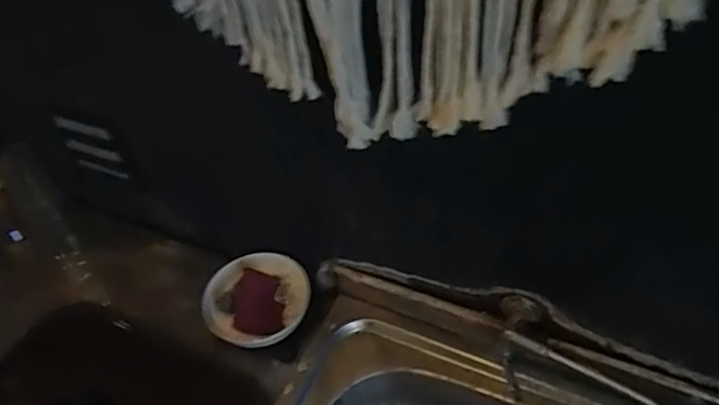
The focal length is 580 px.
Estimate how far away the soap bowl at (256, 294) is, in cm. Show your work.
Endpoints: (201, 300), (310, 300)
Real size ≈ 15.8 cm
Apparent size = 310 - 201 = 109 px
Depth = focal length × real size / apparent size = 580 × 15.8 / 109 = 84.1 cm
